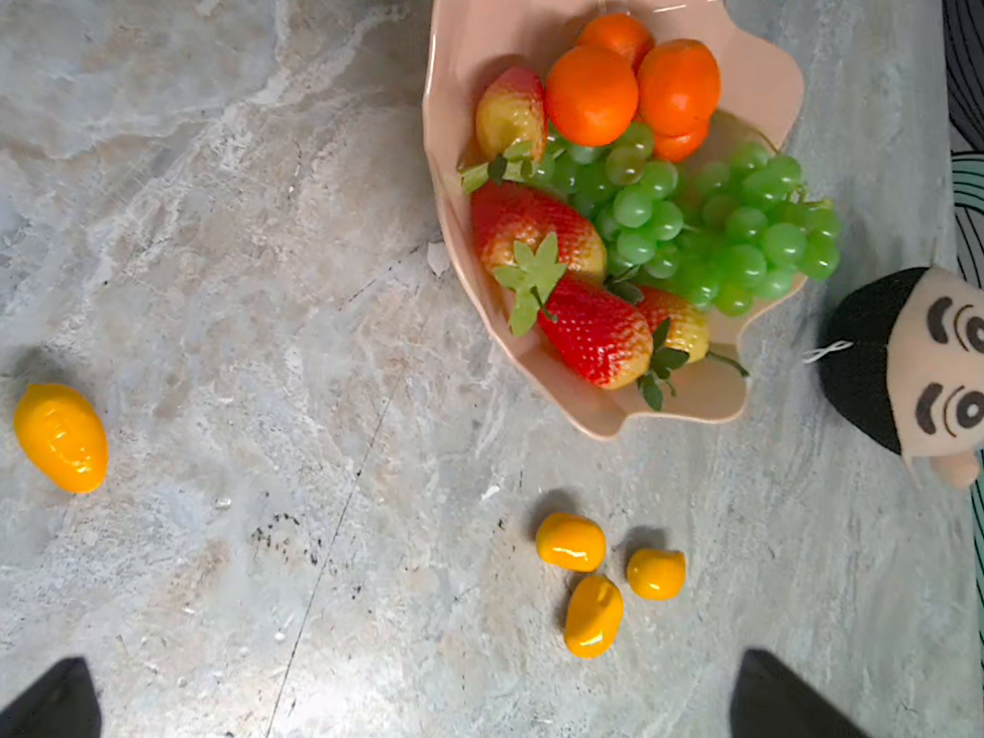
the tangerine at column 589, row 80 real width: 0.042 m.
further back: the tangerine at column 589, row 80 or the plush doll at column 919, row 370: The plush doll.
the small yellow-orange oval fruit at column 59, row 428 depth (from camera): 0.224 m.
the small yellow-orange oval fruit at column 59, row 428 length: 0.039 m.
